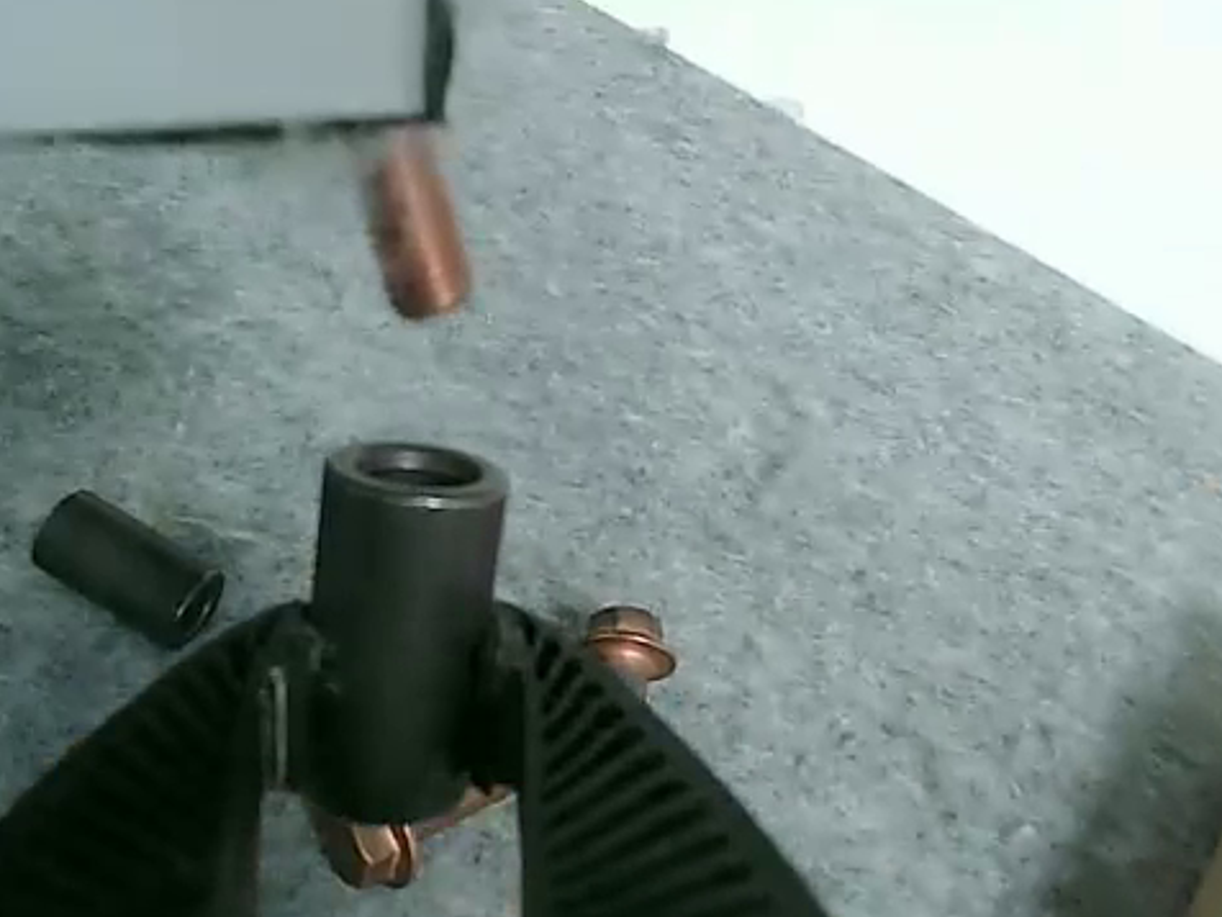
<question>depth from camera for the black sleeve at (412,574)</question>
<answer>11.5 cm</answer>
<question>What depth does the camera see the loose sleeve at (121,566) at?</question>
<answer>22.0 cm</answer>
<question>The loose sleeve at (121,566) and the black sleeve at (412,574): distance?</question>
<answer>12.1 cm</answer>
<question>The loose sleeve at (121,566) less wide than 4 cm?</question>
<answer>yes</answer>
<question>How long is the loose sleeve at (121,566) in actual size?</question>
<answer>3.8 cm</answer>
